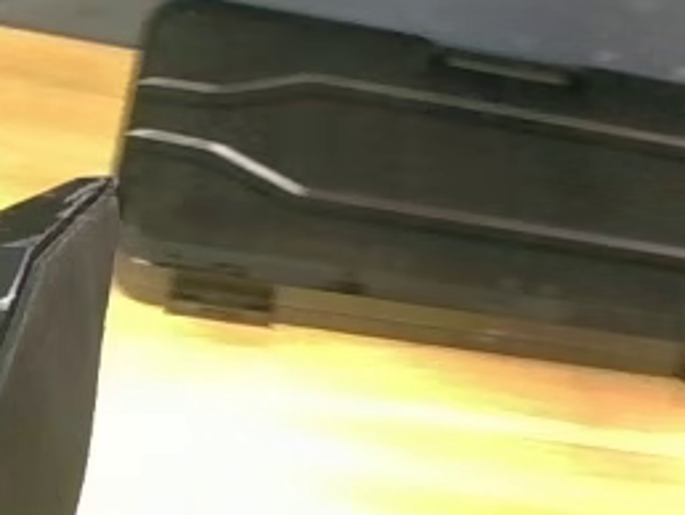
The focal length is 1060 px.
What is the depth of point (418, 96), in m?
0.279
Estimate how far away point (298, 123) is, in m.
0.268
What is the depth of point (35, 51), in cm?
30.1
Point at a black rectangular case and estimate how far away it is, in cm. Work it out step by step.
Position in the image: (450, 192)
Opposite edges: (449, 345), (500, 58)
Apparent size = √((500 - 449)² + (345 - 58)²) = 291 px
Actual size ≈ 8.0 cm
Depth = focal length · actual size / apparent size = 1060 · 8.0 / 291 = 29.1 cm
